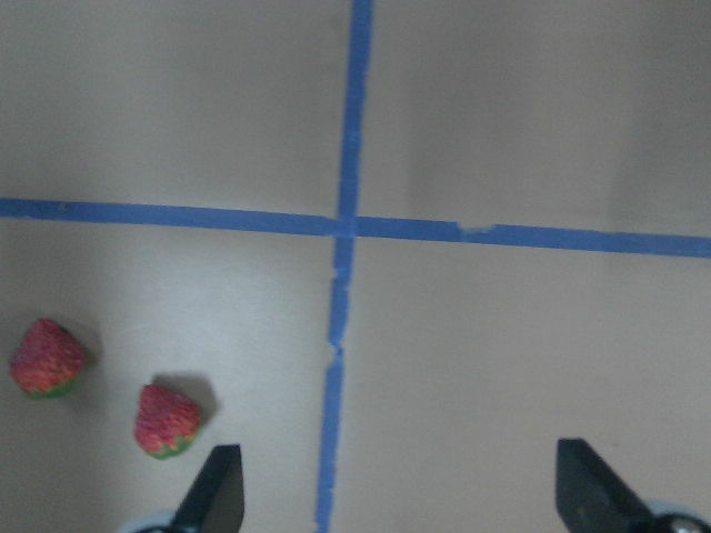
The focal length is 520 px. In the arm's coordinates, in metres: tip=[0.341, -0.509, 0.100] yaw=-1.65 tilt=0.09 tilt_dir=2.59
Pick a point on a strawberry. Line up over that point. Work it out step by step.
Strawberry: pixel (48, 361)
Where the gripper would land: (391, 344)
Offset right in the image ≈ -0.165 m
Offset up in the image ≈ 0.002 m
Image right, in the arm's axes = (cos(yaw), sin(yaw)) = (cos(-1.65), sin(-1.65)) = (-0.079, -0.997)
Image up, in the arm's axes = (-sin(yaw), cos(yaw)) = (0.997, -0.079)
Move = offset right × image right + offset up × image up = -0.165 × (-0.079, -0.997) + 0.002 × (0.997, -0.079) = (0.015, 0.164) m
Goal = tip + move = (0.341, -0.509) + (0.015, 0.164) = (0.356, -0.345) m
Length of the move = √(0.015² + 0.164²) = 0.165 m
Lined up before moving (within 0.02 m)? 0.165 ≥ 0.02, so no
